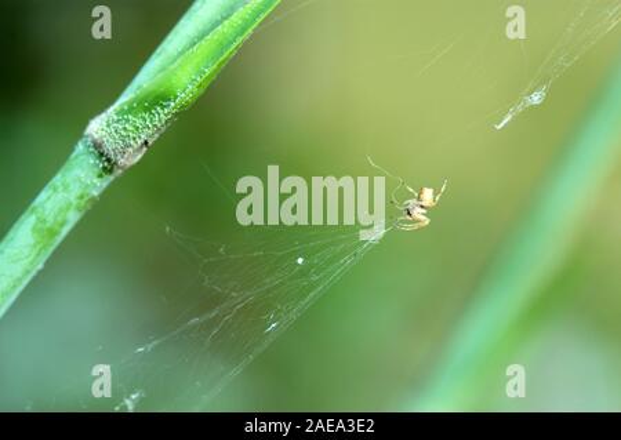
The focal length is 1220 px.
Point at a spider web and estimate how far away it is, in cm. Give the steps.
Pixel: (235, 312)
Edge pixels: (116, 408), (384, 232)
Apparent span = √((384 - 116)² + (408 - 232)²) = 321 px
Real span ≈ 3.1 cm
Distance from the camera = focal length × real span / apparent span = 1220 × 3.1 / 321 = 11.8 cm
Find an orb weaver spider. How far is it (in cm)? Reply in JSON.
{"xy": [413, 204], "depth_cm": 12.6}
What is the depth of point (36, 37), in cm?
14.7
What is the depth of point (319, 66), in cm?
15.3
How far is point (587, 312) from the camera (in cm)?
14.5
